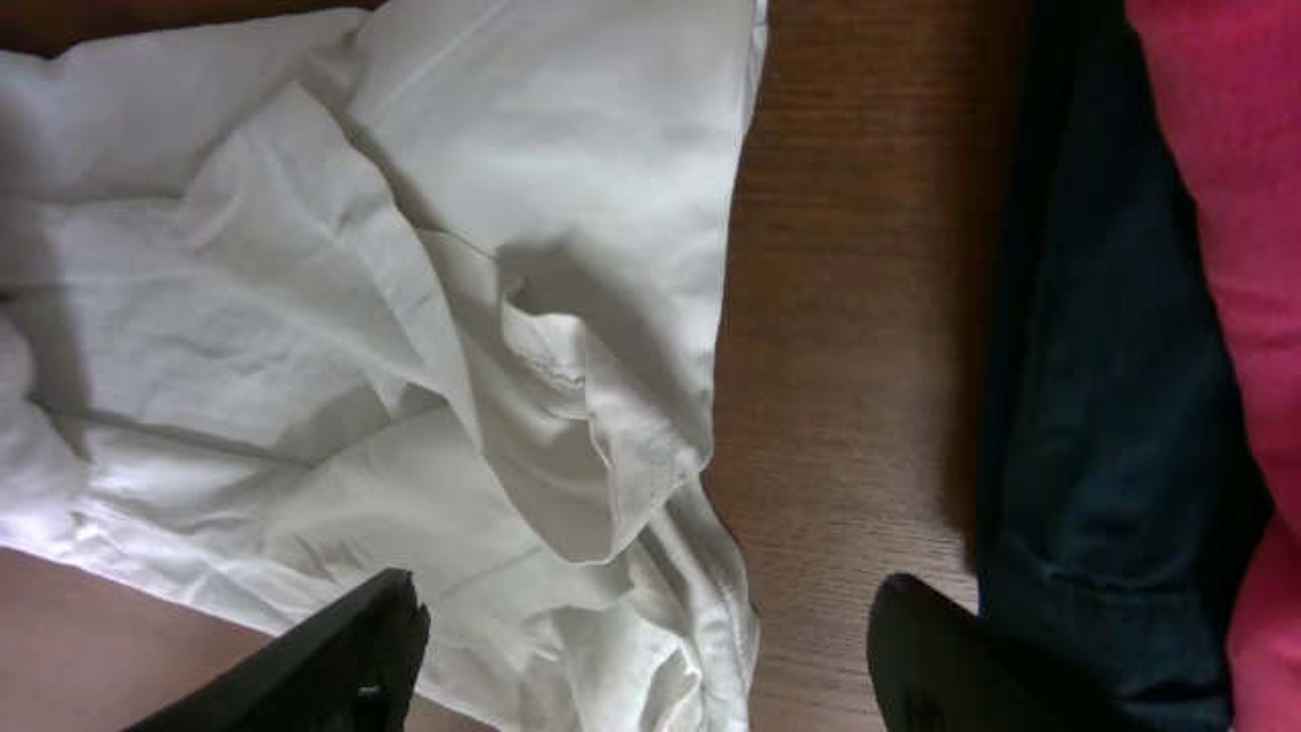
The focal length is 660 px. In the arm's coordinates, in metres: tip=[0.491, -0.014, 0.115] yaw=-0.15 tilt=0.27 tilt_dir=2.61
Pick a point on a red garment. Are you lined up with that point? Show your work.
Red garment: pixel (1222, 43)
Going straight down, the gripper lands at: (744, 352)
Gap right in the image ≈ 0.070 m
Gap up in the image ≈ 0.076 m
Image right, in the arm's axes = (cos(yaw), sin(yaw)) = (cos(-0.15), sin(-0.15)) = (0.989, -0.149)
Image up, in the arm's axes = (-sin(yaw), cos(yaw)) = (0.149, 0.989)
Move = gap right × image right + gap up × image up = 0.070 × (0.989, -0.149) + 0.076 × (0.149, 0.989) = (0.081, 0.065) m
Goal = tip + move = (0.491, -0.014) + (0.081, 0.065) = (0.572, 0.051) m
Distance to move = √(0.081² + 0.065²) = 0.104 m
Lined up (within 0.02 m)? 0.104 ≥ 0.02, so no
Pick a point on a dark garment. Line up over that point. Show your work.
Dark garment: pixel (1123, 491)
Going straight down, the gripper lands at: (744, 352)
Gap right in the image ≈ 0.086 m
Gap up in the image ≈ -0.004 m
Image right, in the arm's axes = (cos(yaw), sin(yaw)) = (cos(-0.15), sin(-0.15)) = (0.989, -0.149)
Image up, in the arm's axes = (-sin(yaw), cos(yaw)) = (0.149, 0.989)
Move = gap right × image right + gap up × image up = 0.086 × (0.989, -0.149) + (-0.004) × (0.149, 0.989) = (0.084, -0.017) m
Goal = tip + move = (0.491, -0.014) + (0.084, -0.017) = (0.575, -0.031) m
Distance to move = √(0.084² + (-0.017)²) = 0.086 m
Lined up to begin with (within 0.02 m)? 0.086 ≥ 0.02, so no
